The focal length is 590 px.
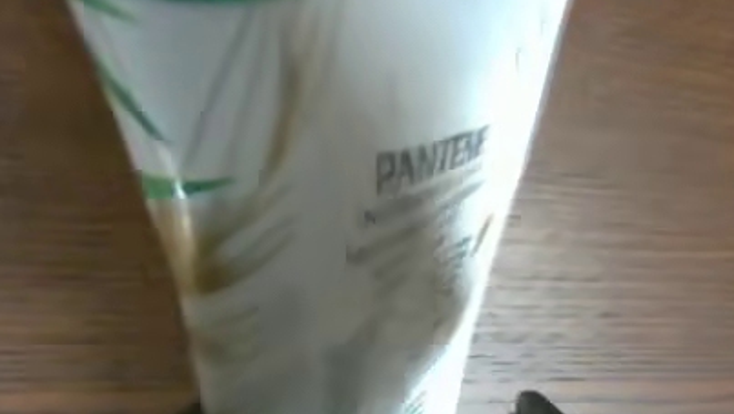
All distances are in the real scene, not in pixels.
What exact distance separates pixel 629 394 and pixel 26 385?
0.473 ft

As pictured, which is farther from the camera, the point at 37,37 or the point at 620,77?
the point at 620,77

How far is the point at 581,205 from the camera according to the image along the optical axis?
0.12 m

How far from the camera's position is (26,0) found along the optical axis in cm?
7.9

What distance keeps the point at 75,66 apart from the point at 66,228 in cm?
2.7

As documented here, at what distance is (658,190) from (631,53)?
0.03 m

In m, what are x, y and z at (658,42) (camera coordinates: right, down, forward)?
(0.055, -0.031, 0.110)

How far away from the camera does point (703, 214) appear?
13.5 cm

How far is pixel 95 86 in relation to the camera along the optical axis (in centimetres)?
8.6

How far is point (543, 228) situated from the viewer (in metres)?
0.12

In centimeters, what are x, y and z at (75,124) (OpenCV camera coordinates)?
(-4.3, -1.2, 8.8)

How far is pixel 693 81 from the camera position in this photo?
116 millimetres

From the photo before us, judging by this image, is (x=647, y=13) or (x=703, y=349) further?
(x=703, y=349)

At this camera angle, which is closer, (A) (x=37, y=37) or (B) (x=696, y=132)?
(A) (x=37, y=37)

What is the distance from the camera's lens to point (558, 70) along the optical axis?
0.11 metres

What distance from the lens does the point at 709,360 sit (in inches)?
6.42

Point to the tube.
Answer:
(337,152)

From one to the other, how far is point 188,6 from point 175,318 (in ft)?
0.18
